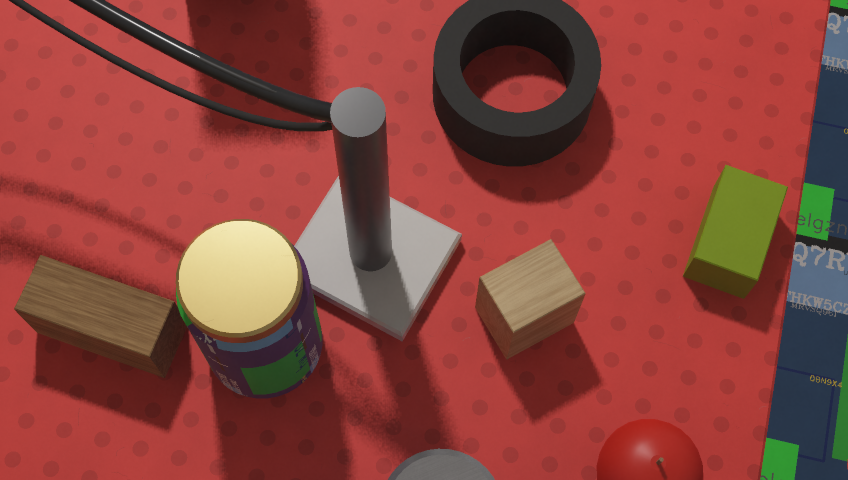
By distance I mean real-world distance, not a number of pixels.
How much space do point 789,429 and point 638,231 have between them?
37.55 inches

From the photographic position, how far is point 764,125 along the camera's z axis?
0.888 metres

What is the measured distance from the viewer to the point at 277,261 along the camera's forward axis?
707mm

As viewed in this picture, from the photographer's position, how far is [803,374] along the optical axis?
5.704 ft

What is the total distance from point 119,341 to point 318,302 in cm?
13.3

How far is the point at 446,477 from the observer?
0.680 m

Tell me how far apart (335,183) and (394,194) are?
0.042m

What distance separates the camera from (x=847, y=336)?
5.767ft

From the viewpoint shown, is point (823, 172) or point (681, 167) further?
point (823, 172)

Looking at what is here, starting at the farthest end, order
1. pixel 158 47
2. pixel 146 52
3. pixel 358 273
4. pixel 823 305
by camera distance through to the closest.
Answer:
pixel 823 305 → pixel 146 52 → pixel 358 273 → pixel 158 47

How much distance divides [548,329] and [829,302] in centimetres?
107.4

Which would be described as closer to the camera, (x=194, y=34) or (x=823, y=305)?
(x=194, y=34)

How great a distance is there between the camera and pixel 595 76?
846 mm

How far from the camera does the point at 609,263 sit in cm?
85.2

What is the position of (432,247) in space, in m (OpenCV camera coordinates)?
(0.006, 0.005, 0.839)

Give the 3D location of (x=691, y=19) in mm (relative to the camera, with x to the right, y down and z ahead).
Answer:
(190, -157, 917)

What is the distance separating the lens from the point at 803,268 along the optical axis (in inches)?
70.53
